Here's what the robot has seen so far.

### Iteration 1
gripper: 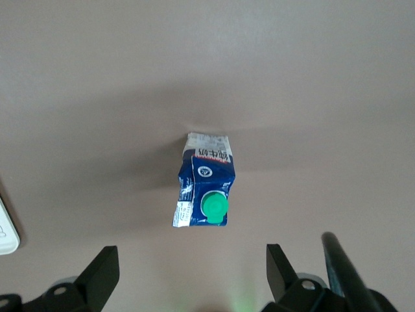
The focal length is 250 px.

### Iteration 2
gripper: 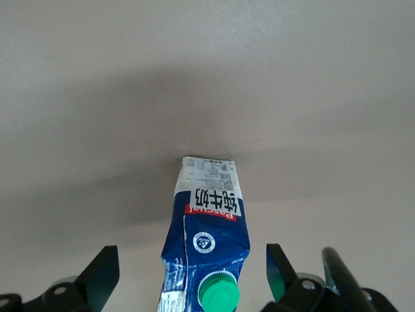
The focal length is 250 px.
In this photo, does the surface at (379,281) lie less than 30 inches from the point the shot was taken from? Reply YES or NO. YES

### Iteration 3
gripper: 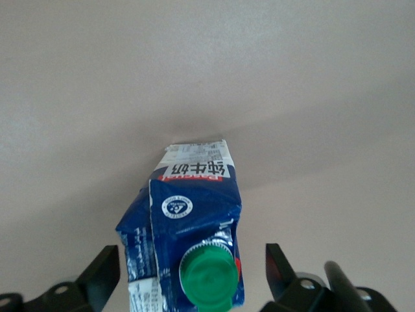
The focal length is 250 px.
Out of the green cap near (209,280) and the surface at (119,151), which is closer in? green cap near (209,280)

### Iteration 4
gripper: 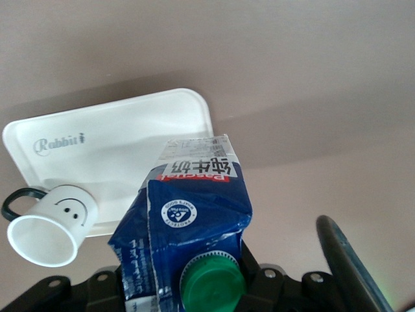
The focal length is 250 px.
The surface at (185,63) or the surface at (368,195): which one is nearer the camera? surface at (185,63)
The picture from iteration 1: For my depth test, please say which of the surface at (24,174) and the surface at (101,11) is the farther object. surface at (24,174)
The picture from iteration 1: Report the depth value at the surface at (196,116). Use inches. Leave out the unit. 18.1
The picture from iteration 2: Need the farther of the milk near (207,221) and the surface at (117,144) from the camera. surface at (117,144)
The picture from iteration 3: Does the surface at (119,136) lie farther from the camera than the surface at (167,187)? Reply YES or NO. YES
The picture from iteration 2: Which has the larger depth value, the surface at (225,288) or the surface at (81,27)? surface at (81,27)
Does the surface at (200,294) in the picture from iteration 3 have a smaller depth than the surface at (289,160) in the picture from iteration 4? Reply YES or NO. YES
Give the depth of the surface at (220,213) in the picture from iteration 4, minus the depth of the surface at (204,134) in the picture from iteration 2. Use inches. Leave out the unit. -8.9
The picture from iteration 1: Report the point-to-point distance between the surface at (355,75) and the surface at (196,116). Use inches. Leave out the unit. 11.5
